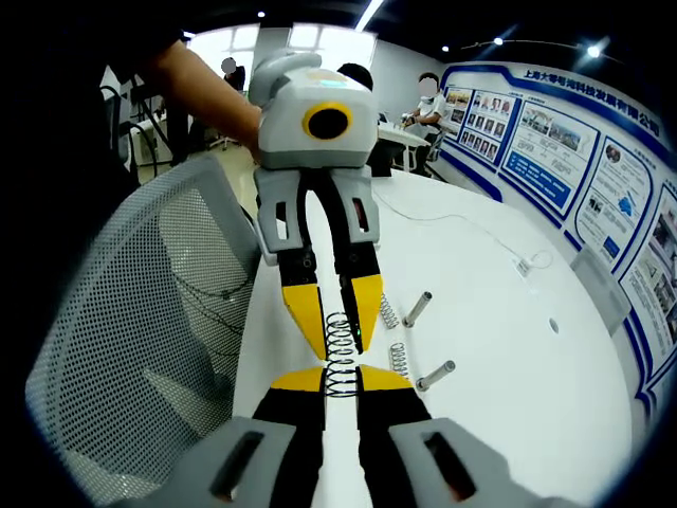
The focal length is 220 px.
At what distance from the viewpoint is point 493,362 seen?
0.796 ft

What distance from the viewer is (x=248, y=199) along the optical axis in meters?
1.877

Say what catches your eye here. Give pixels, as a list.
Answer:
- mesh chair (128, 318)

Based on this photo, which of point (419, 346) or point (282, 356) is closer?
point (282, 356)

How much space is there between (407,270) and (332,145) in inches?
10.55

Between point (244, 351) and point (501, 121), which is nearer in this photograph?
point (244, 351)

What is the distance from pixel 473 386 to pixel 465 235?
0.394 metres

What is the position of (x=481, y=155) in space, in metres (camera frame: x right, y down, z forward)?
(2.005, -1.539, 2.477)

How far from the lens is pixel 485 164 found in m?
2.444

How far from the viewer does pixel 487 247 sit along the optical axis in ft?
1.596

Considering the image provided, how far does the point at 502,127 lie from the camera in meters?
1.954

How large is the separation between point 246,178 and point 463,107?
3579 mm

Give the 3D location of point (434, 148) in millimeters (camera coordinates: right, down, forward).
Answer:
(1265, -1562, 2601)

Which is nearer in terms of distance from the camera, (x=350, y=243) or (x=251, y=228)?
(x=350, y=243)

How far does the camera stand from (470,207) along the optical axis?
0.675 m

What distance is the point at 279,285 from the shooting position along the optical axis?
0.924ft

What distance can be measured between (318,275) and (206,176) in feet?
0.661

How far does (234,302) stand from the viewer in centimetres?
28.8
